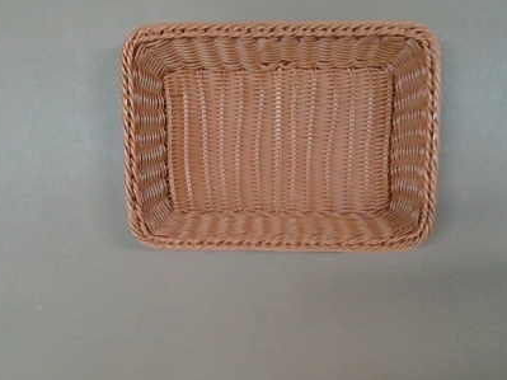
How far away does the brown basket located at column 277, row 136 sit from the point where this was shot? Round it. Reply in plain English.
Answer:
The brown basket located at column 277, row 136 has a depth from the camera of 0.60 metres.
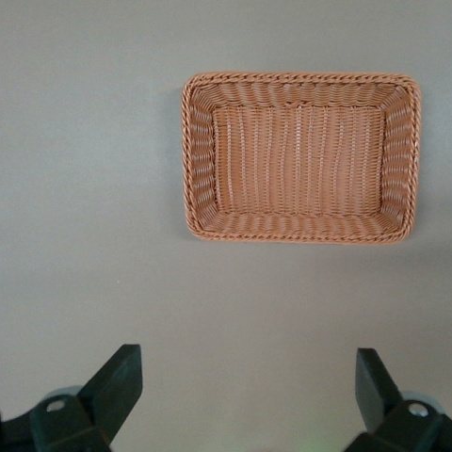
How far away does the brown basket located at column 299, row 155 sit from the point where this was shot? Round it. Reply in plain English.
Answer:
The brown basket located at column 299, row 155 has a depth from the camera of 0.59 metres.
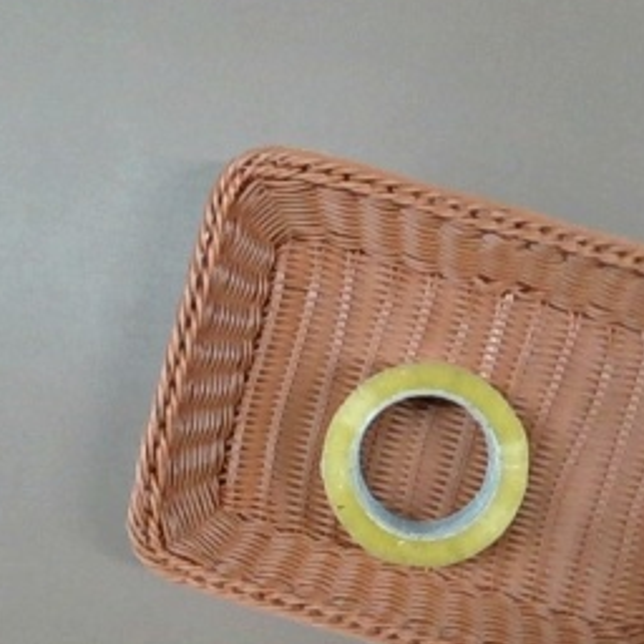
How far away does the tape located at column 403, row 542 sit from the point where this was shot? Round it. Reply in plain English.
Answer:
The tape located at column 403, row 542 has a depth from the camera of 0.57 metres.
